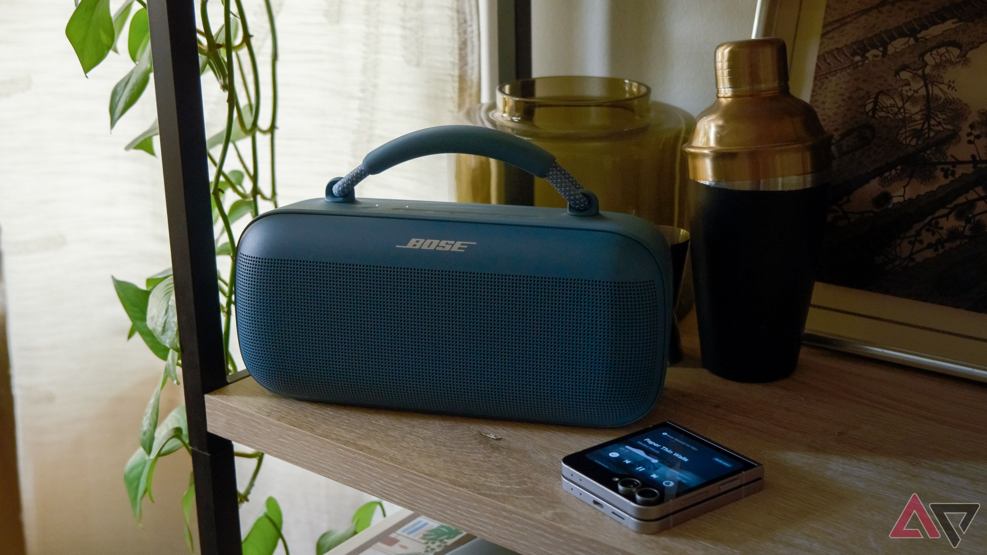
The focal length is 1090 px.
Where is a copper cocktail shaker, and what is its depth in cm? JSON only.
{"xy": [756, 213], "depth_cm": 67.7}
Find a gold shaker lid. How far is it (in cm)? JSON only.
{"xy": [756, 120], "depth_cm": 66.9}
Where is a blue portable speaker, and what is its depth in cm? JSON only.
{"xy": [457, 297], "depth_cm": 65.6}
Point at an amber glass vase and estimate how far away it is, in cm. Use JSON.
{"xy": [584, 146], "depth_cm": 78.0}
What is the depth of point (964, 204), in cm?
73.0
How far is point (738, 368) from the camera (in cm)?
72.0
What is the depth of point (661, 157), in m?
0.803
